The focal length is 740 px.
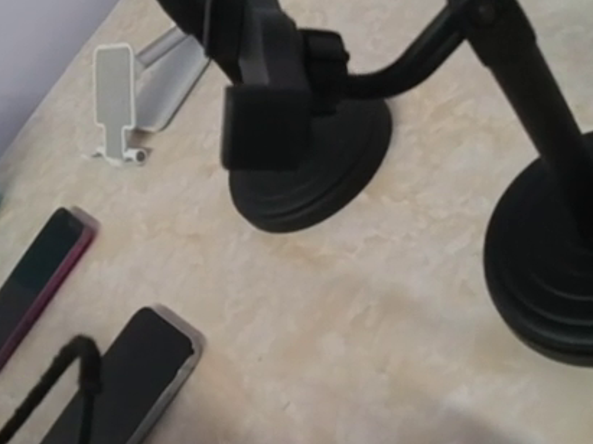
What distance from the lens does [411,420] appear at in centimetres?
31.3

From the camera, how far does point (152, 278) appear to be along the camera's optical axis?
0.484 m

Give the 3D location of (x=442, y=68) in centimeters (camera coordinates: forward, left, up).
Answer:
(43.3, -8.7, 9.2)

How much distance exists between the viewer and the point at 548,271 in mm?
295

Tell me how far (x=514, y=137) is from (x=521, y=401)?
14.4cm

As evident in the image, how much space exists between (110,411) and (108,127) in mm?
264

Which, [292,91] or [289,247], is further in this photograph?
[289,247]

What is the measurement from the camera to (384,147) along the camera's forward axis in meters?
0.418

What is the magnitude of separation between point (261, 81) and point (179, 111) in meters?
0.404

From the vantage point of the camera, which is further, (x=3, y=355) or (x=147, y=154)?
(x=147, y=154)

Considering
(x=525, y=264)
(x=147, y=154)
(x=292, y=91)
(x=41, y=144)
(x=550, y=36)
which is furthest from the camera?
(x=41, y=144)

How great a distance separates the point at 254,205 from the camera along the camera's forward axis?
17.22 inches

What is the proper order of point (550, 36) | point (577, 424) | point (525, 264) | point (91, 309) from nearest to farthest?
point (577, 424)
point (525, 264)
point (550, 36)
point (91, 309)

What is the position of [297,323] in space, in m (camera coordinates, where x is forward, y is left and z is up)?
(0.385, -0.001, -0.054)

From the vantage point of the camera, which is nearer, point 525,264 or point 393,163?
point 525,264

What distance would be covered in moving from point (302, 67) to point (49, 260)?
0.417m

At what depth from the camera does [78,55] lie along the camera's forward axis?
0.813 metres

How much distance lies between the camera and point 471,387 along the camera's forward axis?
0.306m

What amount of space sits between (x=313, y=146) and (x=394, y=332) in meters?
0.134

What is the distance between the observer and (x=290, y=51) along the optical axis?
0.204 m

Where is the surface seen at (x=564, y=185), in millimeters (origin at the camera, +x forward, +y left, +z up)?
(266, -100, 14)

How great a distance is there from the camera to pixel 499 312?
30.8 cm

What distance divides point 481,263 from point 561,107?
115 millimetres
